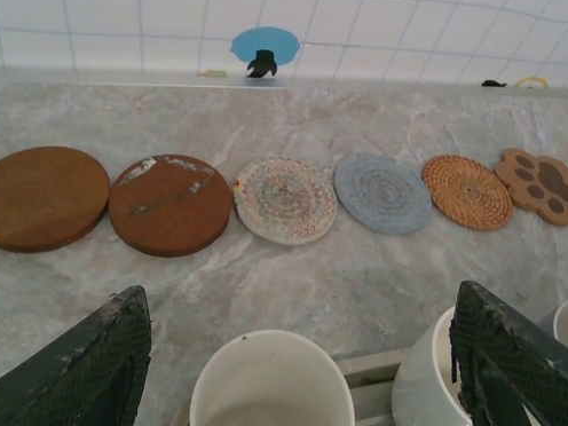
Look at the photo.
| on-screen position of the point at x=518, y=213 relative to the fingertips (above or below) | above |
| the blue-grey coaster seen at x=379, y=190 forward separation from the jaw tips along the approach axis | 0.338 meters |
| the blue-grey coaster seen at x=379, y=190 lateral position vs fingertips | right 0.087 meters |
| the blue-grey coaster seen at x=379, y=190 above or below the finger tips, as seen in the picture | above |
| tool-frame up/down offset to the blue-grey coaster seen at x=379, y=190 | down 0.183 meters |
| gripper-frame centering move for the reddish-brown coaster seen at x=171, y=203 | left 0.115 meters, down 0.153 meters |
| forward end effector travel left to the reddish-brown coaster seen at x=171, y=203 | 0.269 meters |
